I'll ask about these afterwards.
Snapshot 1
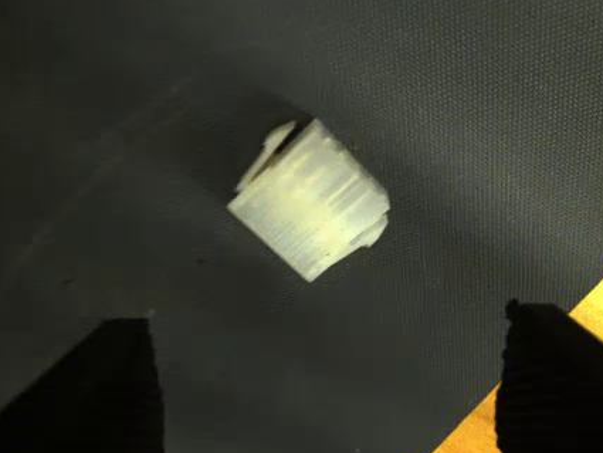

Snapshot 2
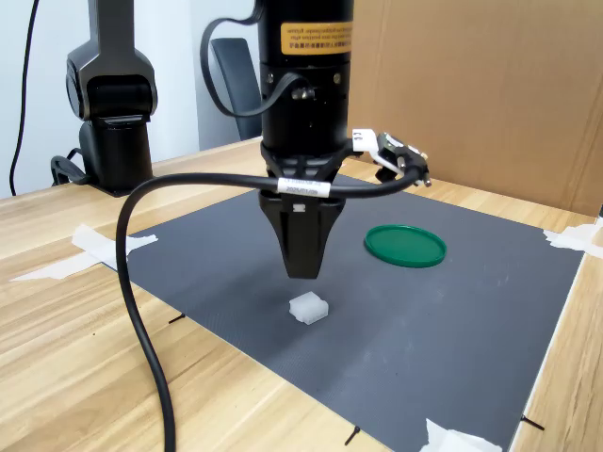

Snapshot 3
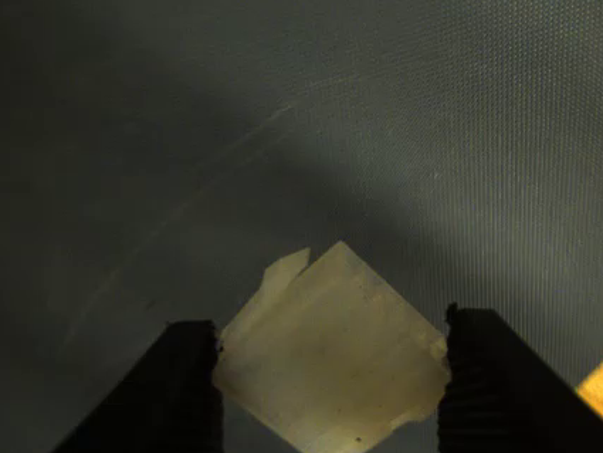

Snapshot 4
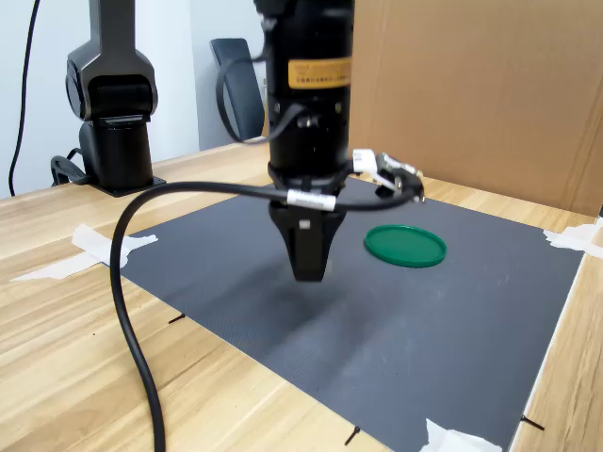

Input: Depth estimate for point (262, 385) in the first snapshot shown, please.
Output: 19.4 cm.
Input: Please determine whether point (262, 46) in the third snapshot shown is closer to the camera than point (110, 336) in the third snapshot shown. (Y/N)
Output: Y.
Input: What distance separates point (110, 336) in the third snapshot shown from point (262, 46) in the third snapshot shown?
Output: 7.0 cm.
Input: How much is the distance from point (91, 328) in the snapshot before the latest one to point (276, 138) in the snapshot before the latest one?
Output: 5.8 cm.
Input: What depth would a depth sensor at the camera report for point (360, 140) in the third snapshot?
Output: 16.1 cm.
